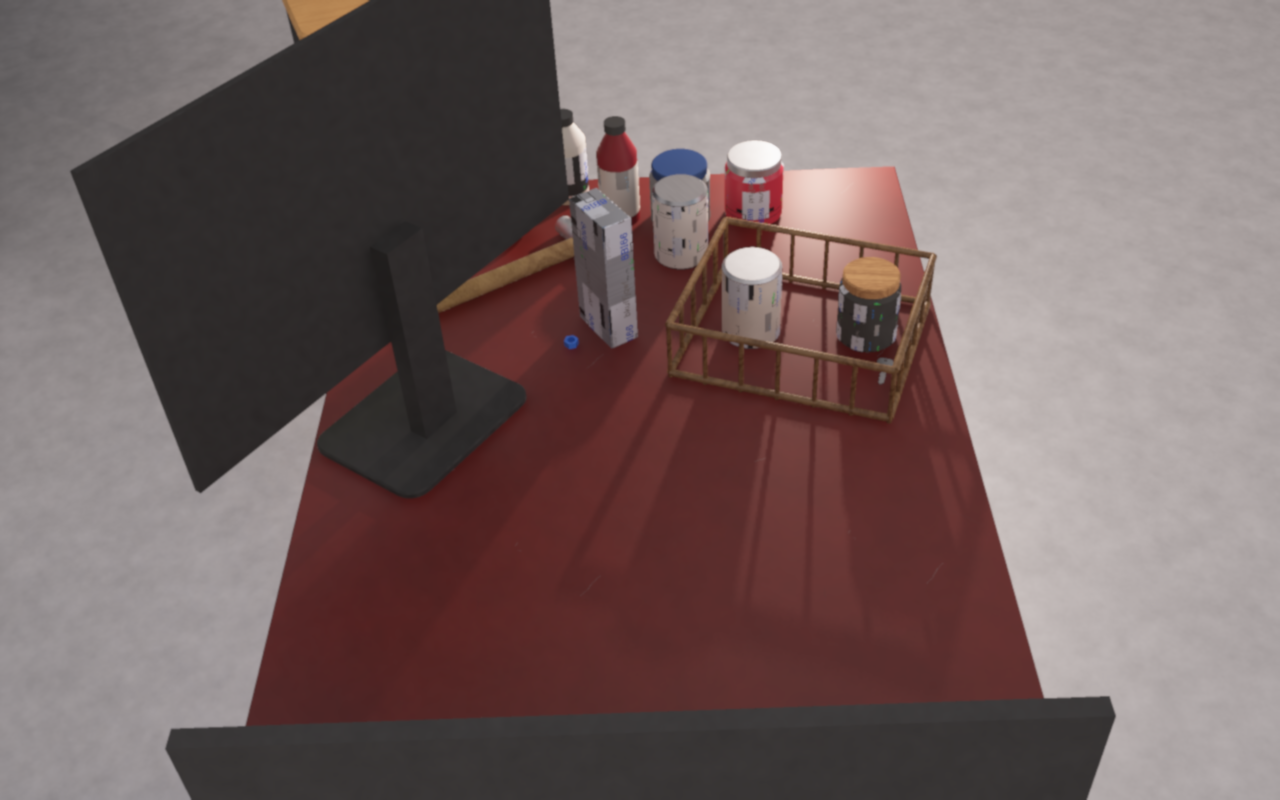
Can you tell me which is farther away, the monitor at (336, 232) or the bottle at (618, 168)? the bottle
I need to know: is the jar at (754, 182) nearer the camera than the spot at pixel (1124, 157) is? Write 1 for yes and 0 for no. 1
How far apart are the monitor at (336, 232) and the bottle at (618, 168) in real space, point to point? about 0.57 metres
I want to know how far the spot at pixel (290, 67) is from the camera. about 1.21 metres
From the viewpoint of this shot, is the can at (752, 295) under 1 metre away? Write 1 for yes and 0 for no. 0
